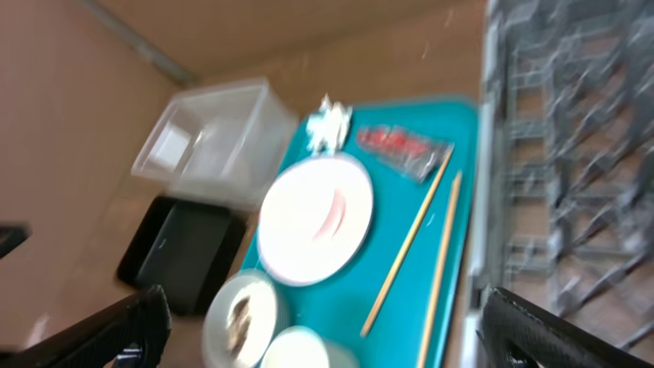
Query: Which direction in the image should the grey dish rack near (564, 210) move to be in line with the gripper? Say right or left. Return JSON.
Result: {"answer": "left"}
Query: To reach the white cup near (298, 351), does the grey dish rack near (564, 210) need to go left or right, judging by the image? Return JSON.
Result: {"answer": "left"}
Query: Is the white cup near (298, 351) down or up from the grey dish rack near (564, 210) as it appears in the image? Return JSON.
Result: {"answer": "down"}
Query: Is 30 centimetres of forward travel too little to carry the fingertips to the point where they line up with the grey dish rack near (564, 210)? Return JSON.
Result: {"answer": false}
